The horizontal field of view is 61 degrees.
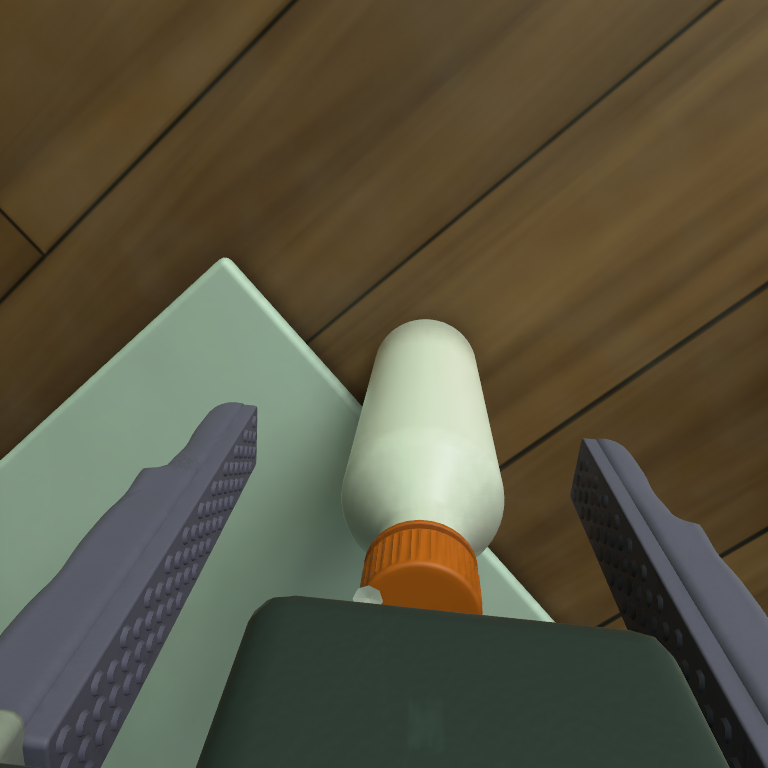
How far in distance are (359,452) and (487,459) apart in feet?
0.120

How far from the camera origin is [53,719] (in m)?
0.075

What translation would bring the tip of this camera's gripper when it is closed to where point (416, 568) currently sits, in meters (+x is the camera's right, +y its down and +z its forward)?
(-0.001, 0.023, -0.026)

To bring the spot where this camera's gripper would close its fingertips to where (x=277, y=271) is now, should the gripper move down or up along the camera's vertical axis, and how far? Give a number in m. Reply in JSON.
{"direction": "up", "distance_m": 0.069}

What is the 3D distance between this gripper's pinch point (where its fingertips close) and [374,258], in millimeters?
152

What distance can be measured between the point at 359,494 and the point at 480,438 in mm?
40

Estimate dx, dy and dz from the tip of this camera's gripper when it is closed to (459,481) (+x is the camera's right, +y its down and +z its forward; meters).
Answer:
(0.012, 0.009, 0.009)

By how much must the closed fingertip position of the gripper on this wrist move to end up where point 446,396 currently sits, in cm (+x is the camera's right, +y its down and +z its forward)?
(1.2, -1.3, 4.3)

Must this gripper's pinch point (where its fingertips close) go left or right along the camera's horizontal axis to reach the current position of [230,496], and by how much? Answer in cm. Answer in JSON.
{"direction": "left", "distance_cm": 4.2}

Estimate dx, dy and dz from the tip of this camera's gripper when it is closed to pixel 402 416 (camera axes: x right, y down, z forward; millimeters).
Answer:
(-3, -7, 27)

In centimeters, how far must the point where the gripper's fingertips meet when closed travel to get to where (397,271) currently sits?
15.0

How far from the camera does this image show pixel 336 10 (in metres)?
0.267

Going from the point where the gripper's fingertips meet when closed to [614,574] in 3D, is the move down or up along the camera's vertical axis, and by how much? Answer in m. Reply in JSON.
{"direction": "down", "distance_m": 0.021}

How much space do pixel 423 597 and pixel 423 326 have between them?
0.164 metres

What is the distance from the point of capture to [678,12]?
0.259 meters

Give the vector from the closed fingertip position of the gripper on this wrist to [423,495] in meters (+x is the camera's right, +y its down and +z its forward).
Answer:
(0.002, 0.012, 0.004)

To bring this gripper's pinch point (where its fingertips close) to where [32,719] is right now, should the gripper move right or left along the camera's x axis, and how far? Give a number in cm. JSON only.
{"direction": "left", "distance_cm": 4.8}

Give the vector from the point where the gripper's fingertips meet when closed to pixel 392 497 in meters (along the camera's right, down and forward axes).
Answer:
(-0.006, 0.013, 0.006)

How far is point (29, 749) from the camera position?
0.236 feet

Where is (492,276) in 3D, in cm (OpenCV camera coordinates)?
(4.9, -4.9, 29.9)
